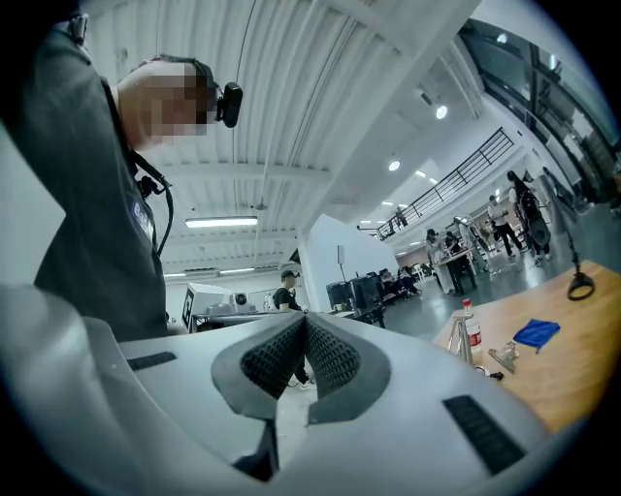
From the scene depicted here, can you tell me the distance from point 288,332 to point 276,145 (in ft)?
6.268

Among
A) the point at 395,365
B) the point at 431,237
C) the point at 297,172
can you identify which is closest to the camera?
the point at 395,365

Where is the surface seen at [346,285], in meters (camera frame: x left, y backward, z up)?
(-0.877, -3.341, -0.961)

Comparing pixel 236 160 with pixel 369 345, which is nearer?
pixel 369 345

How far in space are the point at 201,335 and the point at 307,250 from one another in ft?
10.896

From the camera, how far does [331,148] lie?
1.741 m

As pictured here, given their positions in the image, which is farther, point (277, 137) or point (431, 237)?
point (431, 237)

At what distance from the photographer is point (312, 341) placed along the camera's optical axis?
3.59 inches

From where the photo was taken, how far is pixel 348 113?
1.299 metres

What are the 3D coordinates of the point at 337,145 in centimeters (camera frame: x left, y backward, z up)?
(-36.3, -171.2, 131.7)

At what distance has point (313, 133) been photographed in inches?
58.09

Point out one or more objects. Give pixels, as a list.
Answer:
- lamp [579,282]

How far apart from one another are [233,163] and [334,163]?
135.7cm

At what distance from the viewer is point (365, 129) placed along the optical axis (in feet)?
4.311

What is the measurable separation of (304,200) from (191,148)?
6.248 feet

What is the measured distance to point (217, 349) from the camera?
54 mm

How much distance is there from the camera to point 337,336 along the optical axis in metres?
0.072

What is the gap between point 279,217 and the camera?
2.995 metres
